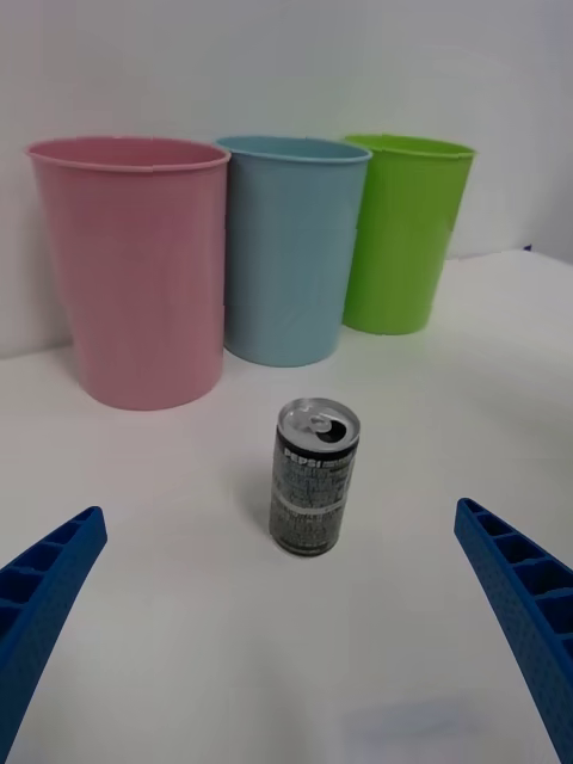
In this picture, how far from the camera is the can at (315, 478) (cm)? Approx. 28.6 centimetres
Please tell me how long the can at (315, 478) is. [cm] Approx. 11.2 centimetres
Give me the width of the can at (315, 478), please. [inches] Approx. 2.0 inches
